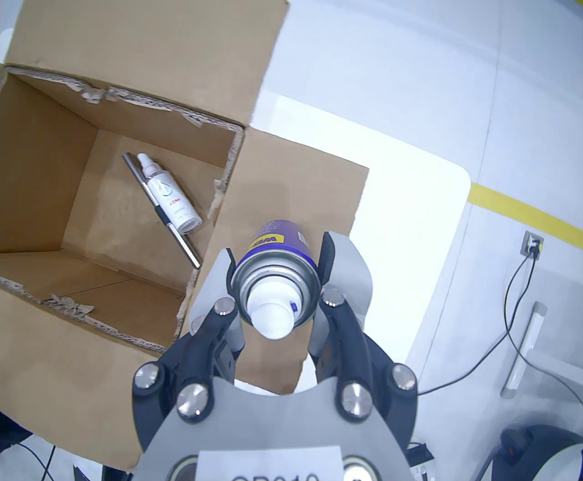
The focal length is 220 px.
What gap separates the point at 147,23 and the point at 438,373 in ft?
4.32

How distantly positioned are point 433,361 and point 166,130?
3.921ft

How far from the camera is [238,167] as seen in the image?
0.670 ft

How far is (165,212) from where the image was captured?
32.7 centimetres

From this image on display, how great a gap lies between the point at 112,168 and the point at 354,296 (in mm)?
433

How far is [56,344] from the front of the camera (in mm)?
202

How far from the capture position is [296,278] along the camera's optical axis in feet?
0.30

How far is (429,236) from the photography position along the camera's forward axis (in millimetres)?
373

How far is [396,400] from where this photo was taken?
62 mm

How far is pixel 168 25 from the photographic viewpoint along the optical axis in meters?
0.20

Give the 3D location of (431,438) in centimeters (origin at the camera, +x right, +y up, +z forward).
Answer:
(63.5, -86.3, 89.9)

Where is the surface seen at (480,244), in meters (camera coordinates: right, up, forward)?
(0.863, -0.021, 0.936)

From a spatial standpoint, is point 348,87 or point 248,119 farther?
point 348,87

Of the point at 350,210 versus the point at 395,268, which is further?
the point at 395,268

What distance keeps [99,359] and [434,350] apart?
3.707 ft

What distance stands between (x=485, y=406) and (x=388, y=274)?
116.2 centimetres

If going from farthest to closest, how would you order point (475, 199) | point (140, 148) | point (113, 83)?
point (475, 199)
point (140, 148)
point (113, 83)

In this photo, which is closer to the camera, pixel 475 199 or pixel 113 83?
pixel 113 83

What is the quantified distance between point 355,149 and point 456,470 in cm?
149.5

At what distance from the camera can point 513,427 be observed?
0.95 m

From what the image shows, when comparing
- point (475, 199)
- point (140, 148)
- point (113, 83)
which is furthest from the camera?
point (475, 199)

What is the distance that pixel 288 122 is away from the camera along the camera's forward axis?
36.9 centimetres

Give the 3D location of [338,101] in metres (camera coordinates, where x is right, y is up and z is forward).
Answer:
(0.256, 0.670, 1.043)
